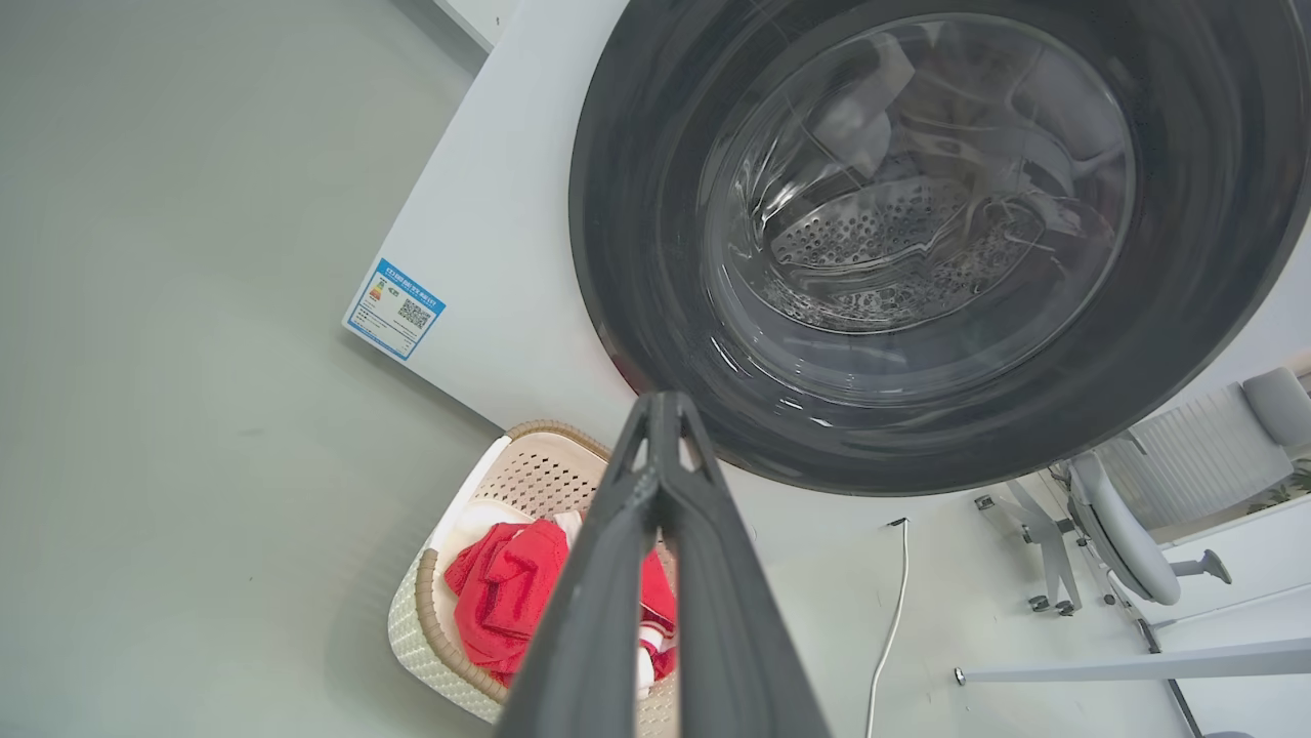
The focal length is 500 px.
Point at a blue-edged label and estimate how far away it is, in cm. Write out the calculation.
Location: (397, 309)
Edges: (365, 290), (425, 333)
Size in the image = √((425 - 365)² + (333 - 290)²) = 74 px
True size ≈ 7.0 cm
Distance from the camera = focal length × true size / size in the image = 500 × 7.0 / 74 = 47.3 cm
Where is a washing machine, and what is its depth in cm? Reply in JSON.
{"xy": [907, 221], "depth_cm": 39.6}
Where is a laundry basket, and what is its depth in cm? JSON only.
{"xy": [539, 469], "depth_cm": 51.4}
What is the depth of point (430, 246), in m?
0.434
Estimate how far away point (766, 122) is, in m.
0.341
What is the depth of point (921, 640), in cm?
110.0
